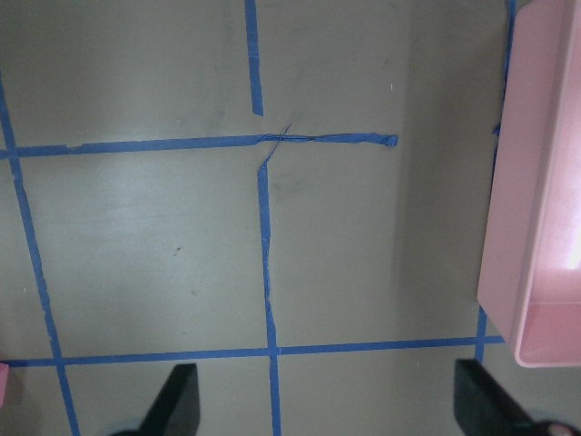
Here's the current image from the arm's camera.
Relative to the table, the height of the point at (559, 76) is 0.092 metres.
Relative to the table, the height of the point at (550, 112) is 0.088 metres.
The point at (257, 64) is 0.000 metres above the table.
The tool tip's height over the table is 0.281 metres.
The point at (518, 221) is 0.067 metres above the table.
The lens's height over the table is 0.418 metres.
